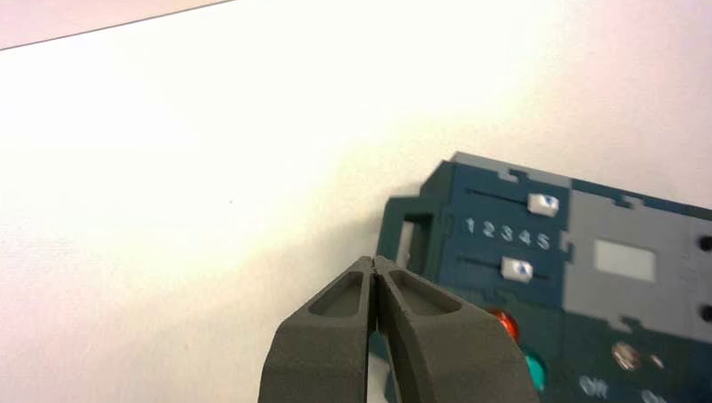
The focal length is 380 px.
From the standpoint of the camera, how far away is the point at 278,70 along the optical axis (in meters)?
0.426

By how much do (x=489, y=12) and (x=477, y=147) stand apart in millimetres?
182

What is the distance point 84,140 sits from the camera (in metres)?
0.386

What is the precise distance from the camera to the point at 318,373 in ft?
0.229

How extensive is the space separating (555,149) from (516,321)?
0.749ft

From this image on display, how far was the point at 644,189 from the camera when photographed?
0.426 meters

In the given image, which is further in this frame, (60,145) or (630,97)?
(630,97)

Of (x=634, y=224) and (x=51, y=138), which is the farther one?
(x=51, y=138)

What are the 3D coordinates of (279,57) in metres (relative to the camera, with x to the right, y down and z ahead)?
(-0.086, -0.164, 0.431)

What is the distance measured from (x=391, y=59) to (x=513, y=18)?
0.167m

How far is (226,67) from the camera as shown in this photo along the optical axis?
422mm

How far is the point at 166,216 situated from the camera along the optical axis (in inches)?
14.66

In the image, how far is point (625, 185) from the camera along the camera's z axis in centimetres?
42.5

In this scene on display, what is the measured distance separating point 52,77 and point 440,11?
444 mm

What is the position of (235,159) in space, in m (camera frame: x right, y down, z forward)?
(-0.125, -0.044, 0.394)

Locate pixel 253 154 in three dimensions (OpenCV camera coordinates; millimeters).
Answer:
(-107, -49, 397)

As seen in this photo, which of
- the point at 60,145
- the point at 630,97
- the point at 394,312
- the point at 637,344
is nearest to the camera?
the point at 394,312

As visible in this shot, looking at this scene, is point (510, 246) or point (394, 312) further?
point (510, 246)

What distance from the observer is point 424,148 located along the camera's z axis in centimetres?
41.6

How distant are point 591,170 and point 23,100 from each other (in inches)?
24.20

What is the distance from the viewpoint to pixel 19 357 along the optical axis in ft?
1.076

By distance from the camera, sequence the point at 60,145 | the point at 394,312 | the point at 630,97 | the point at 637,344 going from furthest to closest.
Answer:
the point at 630,97 → the point at 60,145 → the point at 637,344 → the point at 394,312

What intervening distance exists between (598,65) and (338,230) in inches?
14.68
